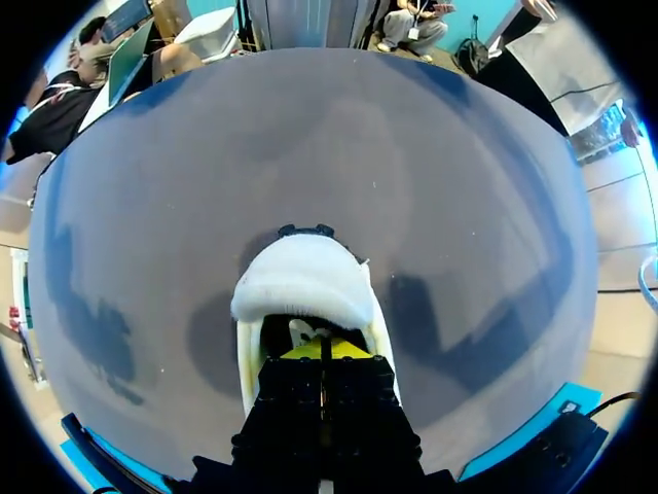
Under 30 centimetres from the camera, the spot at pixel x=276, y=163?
Yes.
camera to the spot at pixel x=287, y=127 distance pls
Around 18.7 centimetres.
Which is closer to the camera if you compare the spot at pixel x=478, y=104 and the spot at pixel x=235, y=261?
The spot at pixel x=235, y=261.
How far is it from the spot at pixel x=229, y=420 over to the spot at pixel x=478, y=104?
Around 52.3 centimetres.
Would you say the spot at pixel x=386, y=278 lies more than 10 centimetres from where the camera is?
Yes.
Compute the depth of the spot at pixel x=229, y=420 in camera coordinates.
Around 15.2 centimetres.
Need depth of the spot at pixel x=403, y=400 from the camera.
Around 16.7 centimetres.
